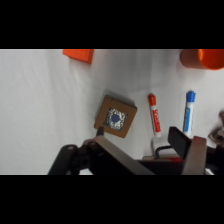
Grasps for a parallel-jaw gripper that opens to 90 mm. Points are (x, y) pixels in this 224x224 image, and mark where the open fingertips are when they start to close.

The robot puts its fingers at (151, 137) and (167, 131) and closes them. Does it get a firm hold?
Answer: No

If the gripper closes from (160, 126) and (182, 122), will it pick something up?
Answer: No

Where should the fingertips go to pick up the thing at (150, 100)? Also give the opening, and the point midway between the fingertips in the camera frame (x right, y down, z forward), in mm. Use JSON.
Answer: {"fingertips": [[147, 117], [162, 114]], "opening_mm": 42, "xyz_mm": [120, 8, 343]}

